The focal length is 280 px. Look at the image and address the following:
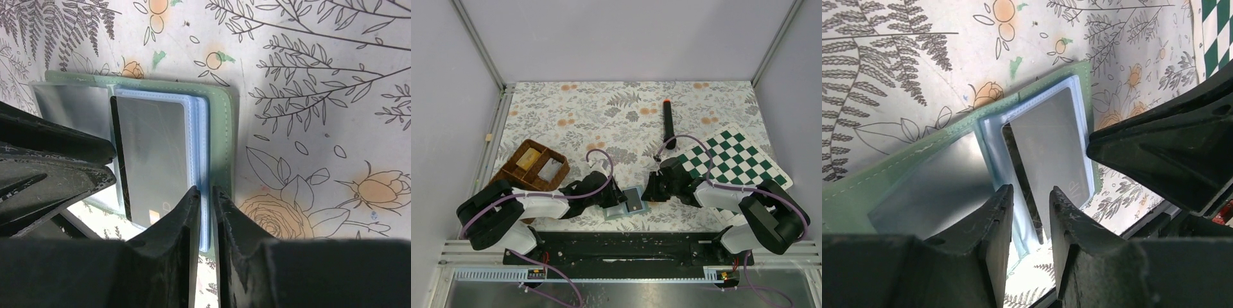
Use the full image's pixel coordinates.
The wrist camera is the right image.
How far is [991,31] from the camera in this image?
5.23 inches

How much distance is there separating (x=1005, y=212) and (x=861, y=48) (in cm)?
8.1

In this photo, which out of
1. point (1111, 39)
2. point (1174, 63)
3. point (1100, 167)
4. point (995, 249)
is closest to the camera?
point (995, 249)

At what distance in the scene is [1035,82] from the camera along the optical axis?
155mm

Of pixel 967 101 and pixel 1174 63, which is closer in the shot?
pixel 967 101

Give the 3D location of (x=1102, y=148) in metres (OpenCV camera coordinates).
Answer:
(0.048, -0.003, 0.175)

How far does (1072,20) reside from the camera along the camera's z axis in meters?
0.164

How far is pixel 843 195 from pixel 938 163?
3.8cm

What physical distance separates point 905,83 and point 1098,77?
5.08 inches

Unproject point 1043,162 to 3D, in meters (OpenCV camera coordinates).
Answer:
(0.010, 0.005, 0.162)

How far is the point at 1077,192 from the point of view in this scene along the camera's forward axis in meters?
0.190

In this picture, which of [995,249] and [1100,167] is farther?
[1100,167]

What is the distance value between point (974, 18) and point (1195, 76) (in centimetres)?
27.8

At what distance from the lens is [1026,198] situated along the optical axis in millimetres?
160

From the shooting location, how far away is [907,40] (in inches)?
4.34

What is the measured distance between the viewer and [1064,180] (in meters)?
0.177

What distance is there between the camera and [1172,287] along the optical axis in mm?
30
